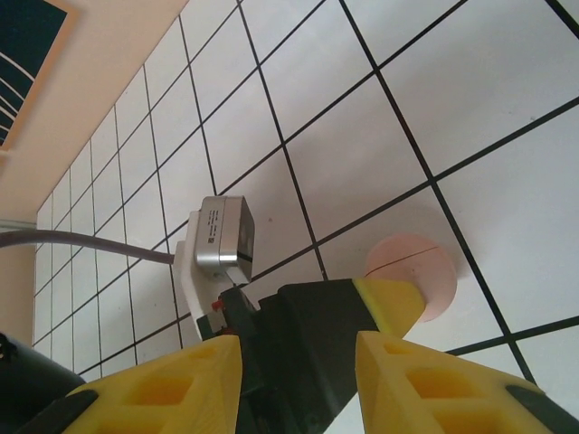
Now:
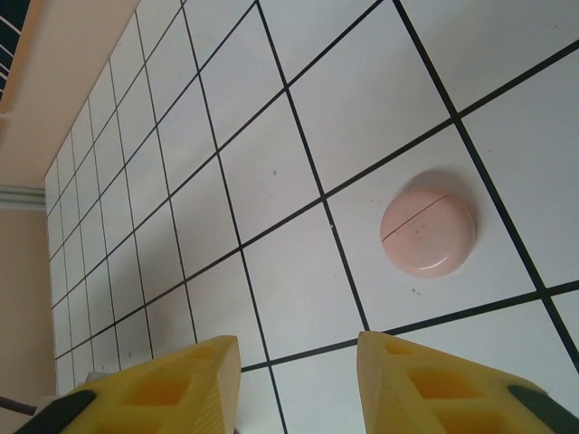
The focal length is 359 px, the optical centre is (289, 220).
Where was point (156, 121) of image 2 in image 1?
[158, 166]
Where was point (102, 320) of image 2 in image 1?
[87, 359]
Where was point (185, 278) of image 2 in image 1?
[179, 317]
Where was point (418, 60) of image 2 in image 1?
[400, 129]
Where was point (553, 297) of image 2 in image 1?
[517, 342]
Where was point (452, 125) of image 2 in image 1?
[429, 187]
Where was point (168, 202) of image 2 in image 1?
[165, 242]
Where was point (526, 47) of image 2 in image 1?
[488, 126]
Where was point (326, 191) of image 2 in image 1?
[317, 239]
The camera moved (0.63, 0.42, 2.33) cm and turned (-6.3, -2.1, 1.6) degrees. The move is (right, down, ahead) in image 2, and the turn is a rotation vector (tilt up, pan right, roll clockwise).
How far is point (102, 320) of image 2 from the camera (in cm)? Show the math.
Match in image 1: (87, 359)
Lens distortion: small
With the camera's turn undone = (87, 359) rotated by (6.3, 2.1, -1.6) degrees = (114, 318)
Shift in x = 114 - 102 = 12 px
Pixels from centre = 114 - 289 = -175 px
Depth = (focal length · move right - pixels from centre · move ahead) / shift = (359 · 0.63 - (-175) · 2.33) / 12 = (226.17 - (-407.75)) / 12 = 633.92 / 12 = 52.8 cm
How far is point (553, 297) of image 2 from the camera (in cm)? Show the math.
Match in image 1: (517, 342)
Lens distortion: small
With the camera's turn undone = (517, 342) rotated by (6.3, 2.1, -1.6) degrees = (531, 295)
Shift in x = 531 - 553 = -22 px
Pixels from centre = 531 - 289 = 242 px
Depth = (focal length · move right - pixels from centre · move ahead) / shift = (359 · 0.63 - 242 · 2.33) / (-22) = (226.17 - 563.86) / (-22) = -337.69 / (-22) = 15.3 cm
